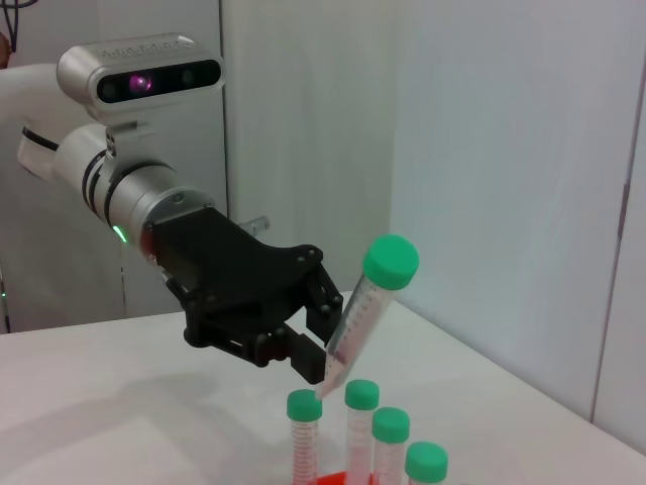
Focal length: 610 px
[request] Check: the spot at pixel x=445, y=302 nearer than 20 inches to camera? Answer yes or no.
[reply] no
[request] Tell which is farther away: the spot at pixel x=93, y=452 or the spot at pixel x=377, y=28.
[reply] the spot at pixel x=377, y=28
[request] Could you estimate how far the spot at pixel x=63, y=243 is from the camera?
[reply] 83.3 inches
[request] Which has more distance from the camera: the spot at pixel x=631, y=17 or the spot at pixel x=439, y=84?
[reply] the spot at pixel x=439, y=84
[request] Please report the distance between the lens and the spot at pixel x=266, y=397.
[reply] 24.3 inches
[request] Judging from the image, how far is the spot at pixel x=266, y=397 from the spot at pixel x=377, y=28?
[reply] 31.4 inches
